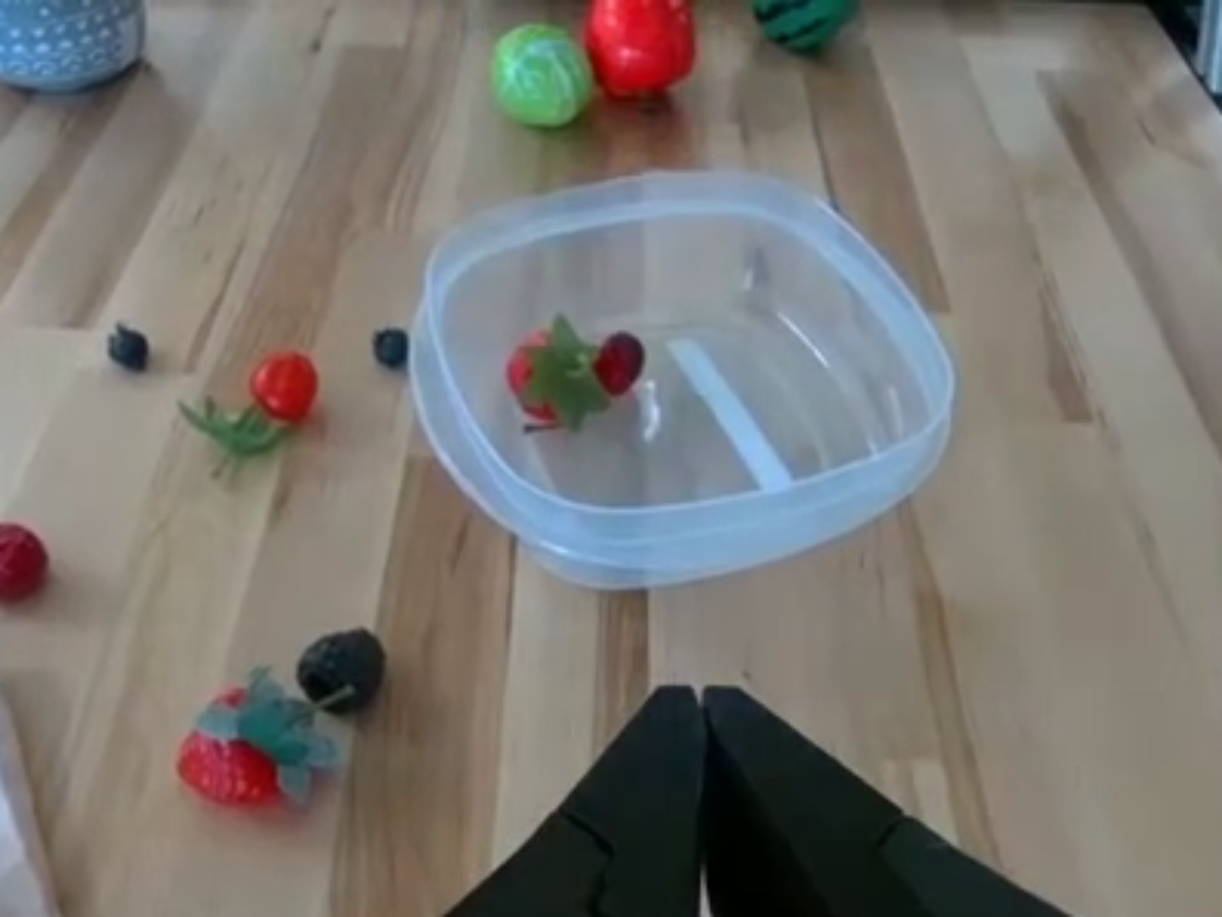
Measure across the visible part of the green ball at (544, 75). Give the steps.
True size ~ 4.9 cm
Edges: (492, 75), (590, 75)
Apparent size = 590 - 492 = 98 px
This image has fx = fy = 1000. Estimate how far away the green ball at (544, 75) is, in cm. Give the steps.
Depth = focal length * true size / apparent size = 1000 * 4.9 / 98 = 50.0 cm
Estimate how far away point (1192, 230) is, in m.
0.48
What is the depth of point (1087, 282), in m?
0.45
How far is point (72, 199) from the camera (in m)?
0.46
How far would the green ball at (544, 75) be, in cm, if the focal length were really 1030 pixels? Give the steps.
Depth = focal length * true size / apparent size = 1030 * 4.9 / 98 = 51.5 cm
